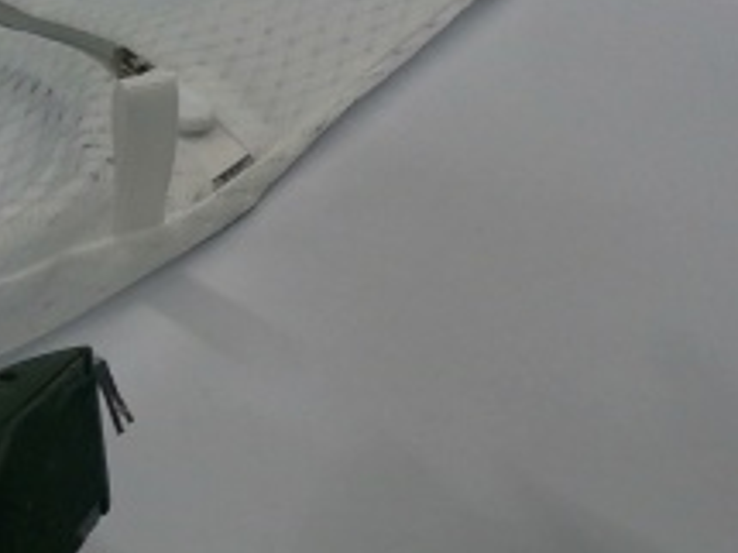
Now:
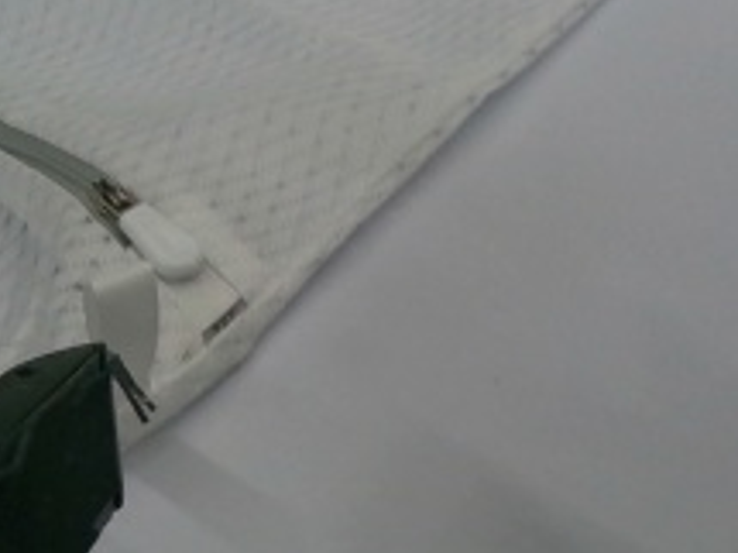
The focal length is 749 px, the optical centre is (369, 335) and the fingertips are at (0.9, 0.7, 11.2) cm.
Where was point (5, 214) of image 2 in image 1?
[30, 83]
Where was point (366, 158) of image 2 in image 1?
[365, 43]
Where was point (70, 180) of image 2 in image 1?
[92, 50]
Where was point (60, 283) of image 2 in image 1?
[84, 127]
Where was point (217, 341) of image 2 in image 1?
[226, 188]
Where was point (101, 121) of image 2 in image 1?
[119, 10]
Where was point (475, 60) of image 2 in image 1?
out of view
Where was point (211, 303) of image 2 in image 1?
[220, 156]
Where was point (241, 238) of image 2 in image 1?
[249, 105]
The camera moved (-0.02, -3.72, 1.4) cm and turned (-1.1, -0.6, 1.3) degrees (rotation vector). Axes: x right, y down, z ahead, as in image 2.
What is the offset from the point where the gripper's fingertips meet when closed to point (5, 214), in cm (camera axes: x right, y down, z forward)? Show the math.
Same point in image 1: (30, 83)
Lens distortion: small
Corrected for the turn = (30, 83) rotated by (1.1, 0.6, -1.3) degrees = (31, 76)
Disparity in y = 76 - 214 = -138 px
Pixels from centre = 76 - 335 = -259 px
Depth = (focal length * move down - pixels from centre * move ahead) / disparity = (749 * (-3.72) - (-259) * 1.4) / (-138) = (-2786.28 - (-362.6)) / (-138) = -2423.68 / (-138) = 17.6 cm
Right of the camera = (x - centre x) * depth / focal length = (5 - 369) * 17.6 / 749 = -8.6 cm
Down from the camera = (y - centre y) * depth / focal length = (214 - 335) * 17.6 / 749 = -2.8 cm
Offset = (right, down, depth) - fingertips = (-8.6, -2.8, 17.6) - (0.9, 0.7, 11.2) = (-9.5, -3.5, 6.4) cm
If I closed now, would that point be between the fingertips? no
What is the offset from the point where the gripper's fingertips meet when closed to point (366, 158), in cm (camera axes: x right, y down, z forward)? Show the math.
Same point in image 1: (365, 43)
Lens distortion: small
Corrected for the turn = (365, 43) rotated by (1.1, 0.6, -1.3) degrees = (366, 26)
Disparity in y = 26 - 158 = -132 px
Pixels from centre = 26 - 335 = -309 px
Depth = (focal length * move down - pixels from centre * move ahead) / disparity = (749 * (-3.72) - (-309) * 1.4) / (-132) = (-2786.28 - (-432.6)) / (-132) = -2353.68 / (-132) = 17.8 cm
Right of the camera = (x - centre x) * depth / focal length = (366 - 369) * 17.8 / 749 = -0.1 cm
Down from the camera = (y - centre y) * depth / focal length = (158 - 335) * 17.8 / 749 = -4.2 cm
Offset = (right, down, depth) - fingertips = (-0.1, -4.2, 17.8) - (0.9, 0.7, 11.2) = (-1.0, -4.9, 6.6) cm
If I closed now, would that point be between the fingertips? no
